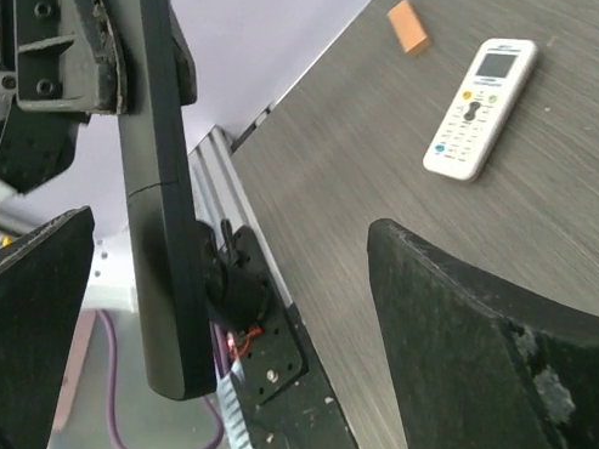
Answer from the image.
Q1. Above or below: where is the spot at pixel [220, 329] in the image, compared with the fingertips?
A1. Below

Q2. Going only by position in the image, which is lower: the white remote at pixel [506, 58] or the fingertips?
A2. The fingertips

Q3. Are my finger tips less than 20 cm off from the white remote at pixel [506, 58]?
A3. Nope

